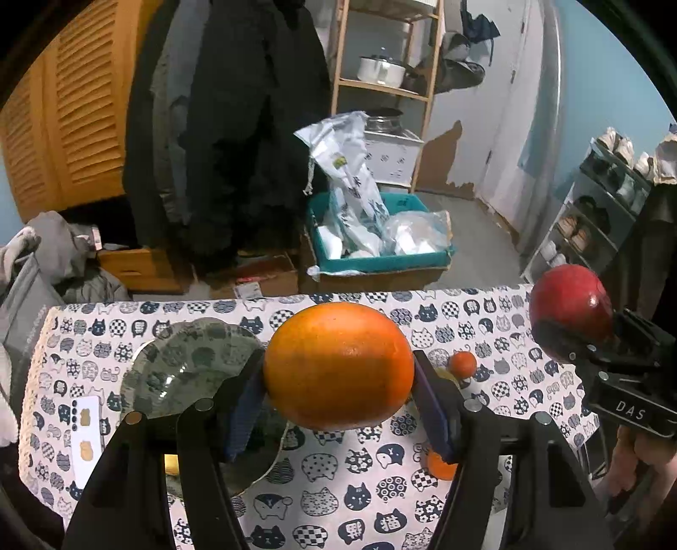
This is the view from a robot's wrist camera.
Could you estimate how far the spot at pixel <429, 240> is from the camera, in cm? -> Looking through the camera, the spot at pixel <429, 240> is about 62.5 centimeters away.
Could you estimate how far the spot at pixel <479, 310> is from the camera, in cm? -> Looking through the camera, the spot at pixel <479, 310> is about 45.5 centimeters away.
Could you estimate how far the spot at pixel <477, 148> is from the camera, in cm? -> Looking through the camera, the spot at pixel <477, 148> is about 145.8 centimeters away.
